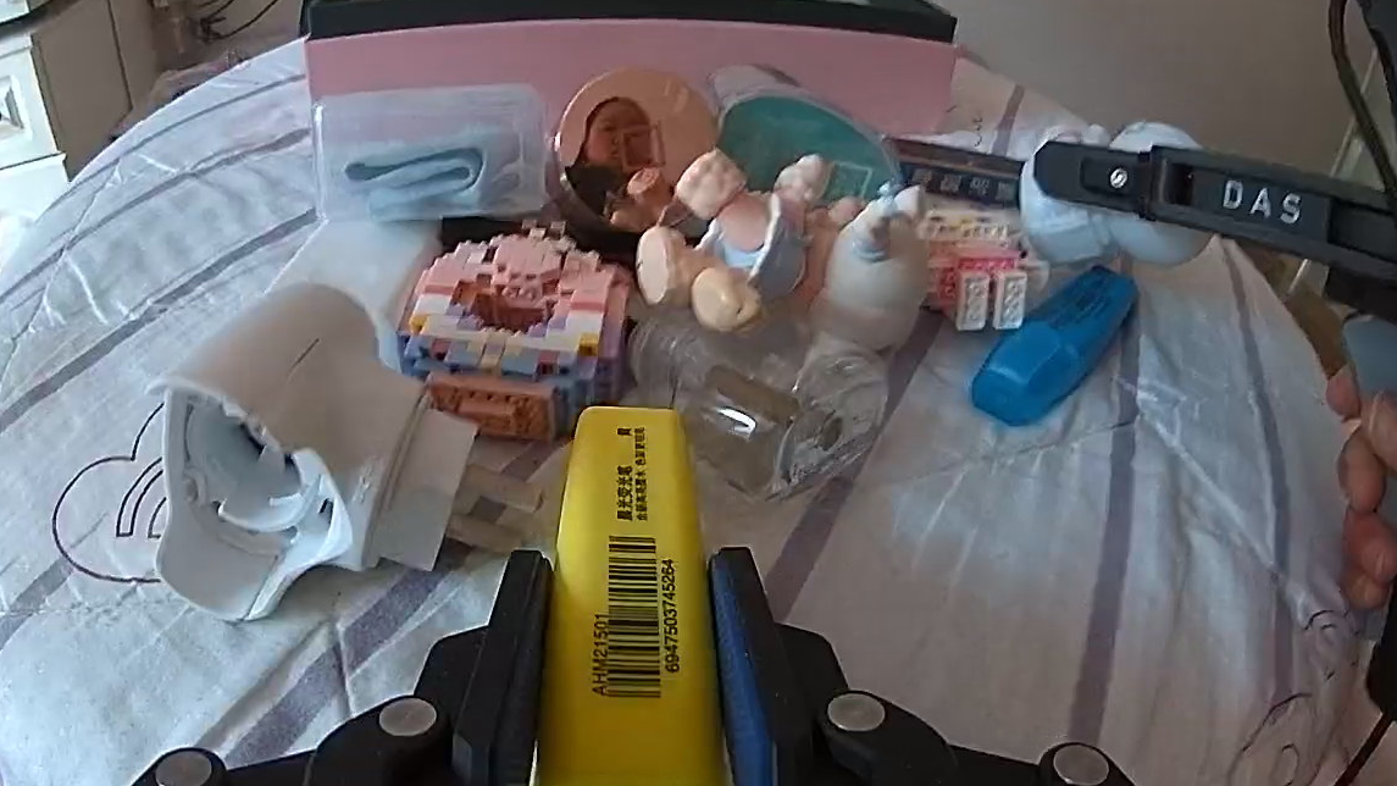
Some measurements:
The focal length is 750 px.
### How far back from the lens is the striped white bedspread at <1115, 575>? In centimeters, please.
13.8 cm.

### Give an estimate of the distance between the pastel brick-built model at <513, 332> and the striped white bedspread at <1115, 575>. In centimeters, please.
14.6 cm.

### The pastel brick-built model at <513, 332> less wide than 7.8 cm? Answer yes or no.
Yes.

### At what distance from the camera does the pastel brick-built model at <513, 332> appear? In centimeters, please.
16.1 cm.

